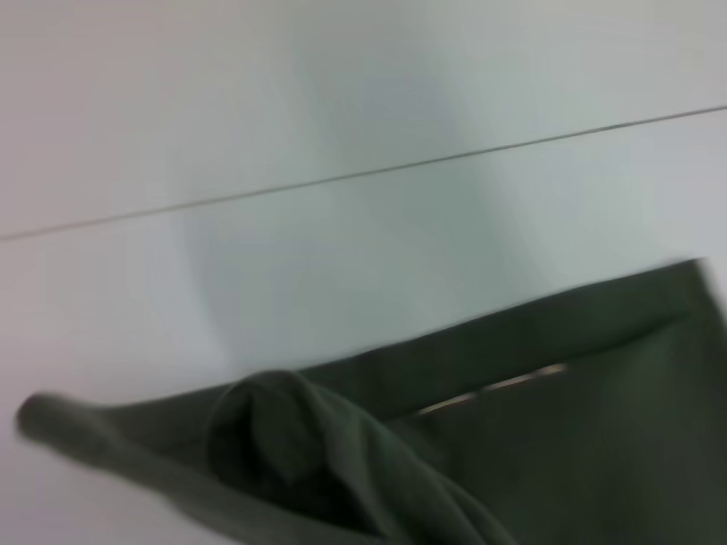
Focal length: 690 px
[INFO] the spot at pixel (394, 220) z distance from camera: 45 centimeters.
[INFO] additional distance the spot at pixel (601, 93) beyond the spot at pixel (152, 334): 19 centimeters.
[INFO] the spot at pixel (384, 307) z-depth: 42 centimeters.
